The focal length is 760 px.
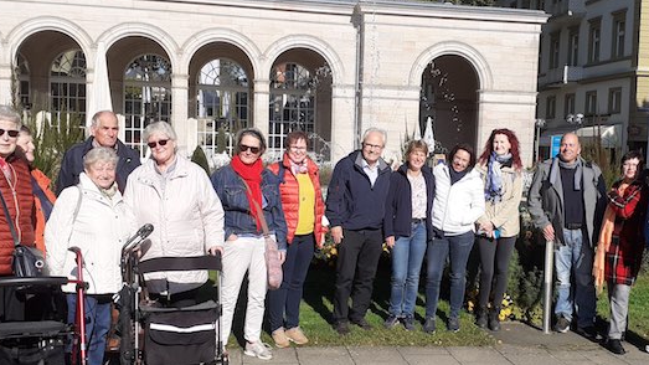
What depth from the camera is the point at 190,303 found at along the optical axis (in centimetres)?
559

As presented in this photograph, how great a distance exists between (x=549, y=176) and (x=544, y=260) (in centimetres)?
122

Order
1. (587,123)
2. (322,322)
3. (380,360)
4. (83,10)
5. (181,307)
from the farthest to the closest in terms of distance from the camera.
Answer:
(587,123)
(83,10)
(322,322)
(380,360)
(181,307)

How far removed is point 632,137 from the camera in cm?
3897

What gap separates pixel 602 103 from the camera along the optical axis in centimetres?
4216

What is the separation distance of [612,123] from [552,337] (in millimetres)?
36424

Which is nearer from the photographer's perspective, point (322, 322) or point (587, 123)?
point (322, 322)

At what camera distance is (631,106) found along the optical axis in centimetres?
3916

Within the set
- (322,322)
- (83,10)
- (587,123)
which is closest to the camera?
(322,322)

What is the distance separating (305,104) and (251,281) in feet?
76.0

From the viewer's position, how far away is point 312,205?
6.77 metres

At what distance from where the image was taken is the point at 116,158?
5262mm

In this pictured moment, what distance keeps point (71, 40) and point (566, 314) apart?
909 inches

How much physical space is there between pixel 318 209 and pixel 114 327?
199 cm

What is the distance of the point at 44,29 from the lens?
24066 mm

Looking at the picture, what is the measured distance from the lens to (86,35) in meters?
24.3

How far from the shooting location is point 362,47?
82.8 feet

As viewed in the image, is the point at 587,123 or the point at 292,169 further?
the point at 587,123

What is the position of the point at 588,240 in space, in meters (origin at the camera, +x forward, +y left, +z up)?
(7.30, -2.61, -0.57)

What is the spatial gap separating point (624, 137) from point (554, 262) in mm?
34336

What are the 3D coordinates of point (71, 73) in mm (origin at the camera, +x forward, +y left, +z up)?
(28003, 9036, 3872)

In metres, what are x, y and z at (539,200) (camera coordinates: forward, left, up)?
(7.53, -2.17, -0.18)
